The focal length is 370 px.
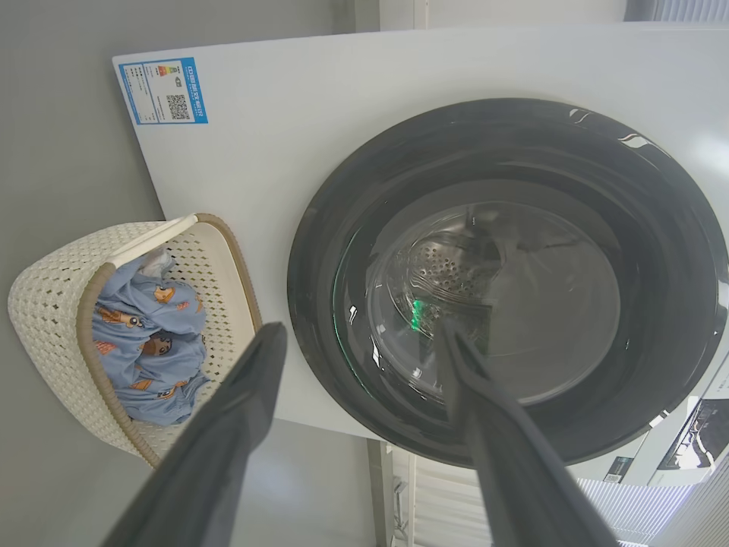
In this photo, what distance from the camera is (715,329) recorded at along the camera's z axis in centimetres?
36.0

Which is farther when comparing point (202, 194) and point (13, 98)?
point (202, 194)

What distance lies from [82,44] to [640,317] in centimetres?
69.0

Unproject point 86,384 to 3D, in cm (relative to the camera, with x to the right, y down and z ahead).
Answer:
(-26.1, 10.5, 35.0)

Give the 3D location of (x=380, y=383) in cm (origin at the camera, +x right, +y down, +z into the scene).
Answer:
(2.2, 15.0, 51.7)

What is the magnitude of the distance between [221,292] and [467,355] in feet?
1.621

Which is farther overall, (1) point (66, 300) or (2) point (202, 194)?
(2) point (202, 194)

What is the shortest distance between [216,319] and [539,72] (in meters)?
0.500

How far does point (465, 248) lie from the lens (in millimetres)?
474

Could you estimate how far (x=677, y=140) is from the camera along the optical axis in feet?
1.027

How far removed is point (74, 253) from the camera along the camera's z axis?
0.365 metres

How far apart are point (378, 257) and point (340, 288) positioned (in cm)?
5.8

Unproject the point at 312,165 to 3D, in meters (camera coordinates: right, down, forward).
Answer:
(-0.057, -0.118, 0.408)

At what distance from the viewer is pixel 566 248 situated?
41.6cm

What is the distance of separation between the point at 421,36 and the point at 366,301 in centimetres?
29.8

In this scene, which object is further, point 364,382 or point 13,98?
point 364,382

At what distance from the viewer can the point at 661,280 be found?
370mm

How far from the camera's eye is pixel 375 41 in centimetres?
33.0

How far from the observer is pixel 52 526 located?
1.334 feet

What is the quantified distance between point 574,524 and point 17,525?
546 mm

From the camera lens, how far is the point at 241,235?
0.488m
